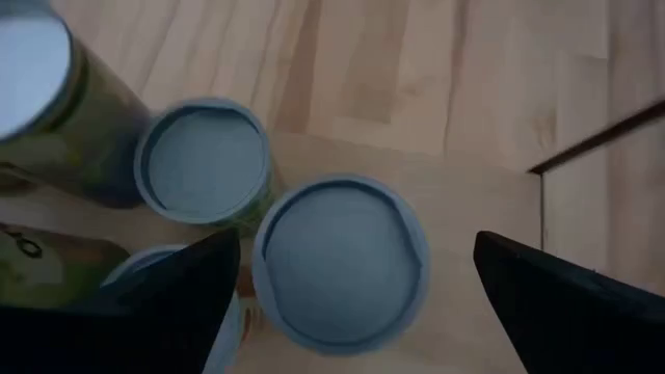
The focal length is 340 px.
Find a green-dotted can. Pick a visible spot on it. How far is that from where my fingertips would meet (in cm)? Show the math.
Where the fingertips would meet: pixel (366, 249), depth ≈ 11.0 cm
Green-dotted can: pixel (204, 169), depth ≈ 16.3 cm
Forward = object depth − fingertip depth = 16.3 − 11.0 = 5.3 cm
Right of the fingertips ≈ -7.4 cm
Down from the fingertips ≈ -2.9 cm
Total distance = √(forward² + right² + down²) = √(5.3² + (-7.4)² + (-2.9)²) = 9.6 cm
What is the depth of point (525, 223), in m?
0.213
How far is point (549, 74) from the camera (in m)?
0.295
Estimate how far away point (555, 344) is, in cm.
7.5
